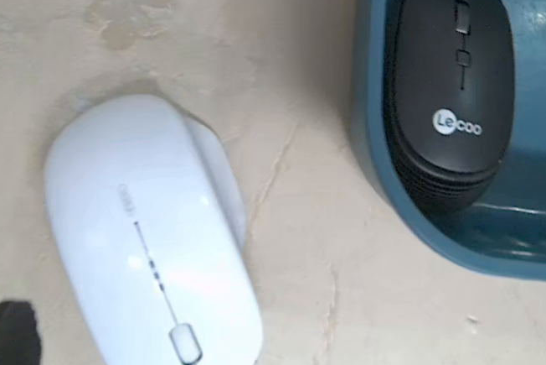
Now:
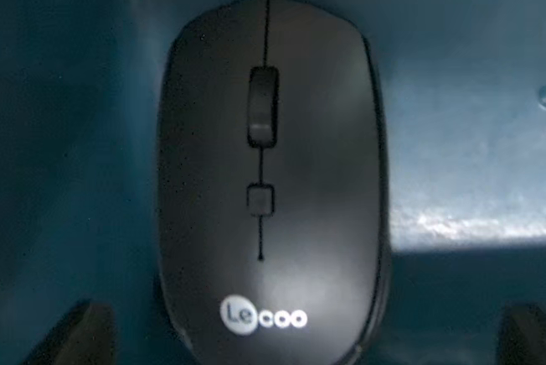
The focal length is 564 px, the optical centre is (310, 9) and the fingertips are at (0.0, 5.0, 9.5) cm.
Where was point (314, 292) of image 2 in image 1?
[484, 118]
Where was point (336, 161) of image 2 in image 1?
[495, 56]
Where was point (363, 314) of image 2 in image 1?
[501, 146]
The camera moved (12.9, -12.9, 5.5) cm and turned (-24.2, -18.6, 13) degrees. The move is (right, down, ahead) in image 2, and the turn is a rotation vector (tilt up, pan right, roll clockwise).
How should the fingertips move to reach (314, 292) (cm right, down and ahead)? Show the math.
In image 1: (484, 118)
Lens distortion: small
Without the rotation = (484, 118) rotated by (24.2, 18.6, -13) degrees = (721, -203)
Disparity in y = -203 - 292 = -495 px
Pixels from centre = -203 - 9 = -212 px
Depth = (focal length * move down - pixels from centre * move ahead) / disparity = (564 * (-12.9) - (-212) * 5.5) / (-495) = (-7275.6 - (-1166)) / (-495) = -6109.6 / (-495) = 12.3 cm
Right of the camera ~ 0.1 cm
Down from the camera ~ 5.8 cm
Offset = (right, down, depth) - fingertips = (0.1, 5.8, 12.3) - (0.0, 5.0, 9.5) = (0.1, 0.8, 2.8) cm
Between the fingers? no
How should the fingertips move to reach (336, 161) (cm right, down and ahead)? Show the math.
In image 1: (495, 56)
Lens distortion: small
Without the rotation = (495, 56) rotated by (24.2, 18.6, -13) degrees = (736, -288)
Disparity in y = -288 - 161 = -449 px
Pixels from centre = -288 - 9 = -297 px
Depth = (focal length * move down - pixels from centre * move ahead) / disparity = (564 * (-12.9) - (-297) * 5.5) / (-449) = (-7275.6 - (-1633.5)) / (-449) = -5642.1 / (-449) = 12.6 cm
Right of the camera ~ 0.6 cm
Down from the camera ~ 3.2 cm
Offset = (right, down, depth) - fingertips = (0.6, 3.2, 12.6) - (0.0, 5.0, 9.5) = (0.6, -1.8, 3.1) cm
Between the fingers? no
